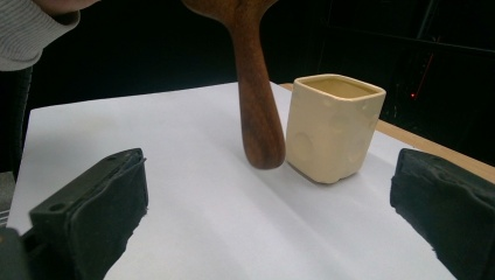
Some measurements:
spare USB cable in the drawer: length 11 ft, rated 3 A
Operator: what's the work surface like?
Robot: It's a flat white surface, like a sheet of paper or board, with a strip of light wood showing behind it.
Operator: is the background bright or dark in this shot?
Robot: The background is very dark, while the foreground is well lit.
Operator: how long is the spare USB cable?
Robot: The spare USB cable is 11 ft long.
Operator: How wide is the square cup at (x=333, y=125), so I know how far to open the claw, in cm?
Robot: 9.7
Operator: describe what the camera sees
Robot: Two black gripper fingers frame a white surface with a cream squarish cup and a dark brown wooden handle beside it, and a grey sleeve and part of a hand show at the top left.
